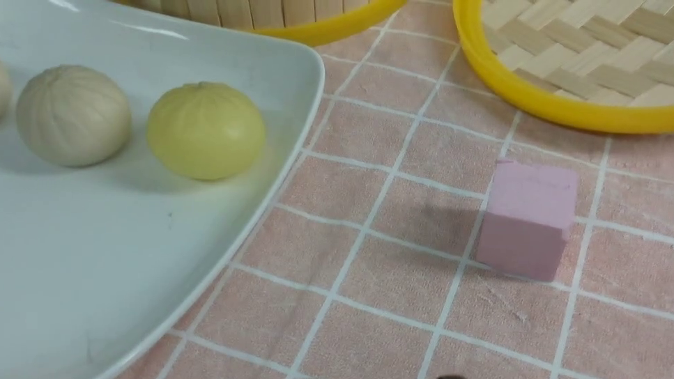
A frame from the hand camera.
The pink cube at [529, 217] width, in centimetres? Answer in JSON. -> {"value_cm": 3.4}
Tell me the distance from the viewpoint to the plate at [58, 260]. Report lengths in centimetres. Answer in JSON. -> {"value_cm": 28.5}
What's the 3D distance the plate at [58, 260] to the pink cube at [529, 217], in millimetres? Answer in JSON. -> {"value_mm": 206}
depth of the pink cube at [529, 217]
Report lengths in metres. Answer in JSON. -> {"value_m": 0.254}
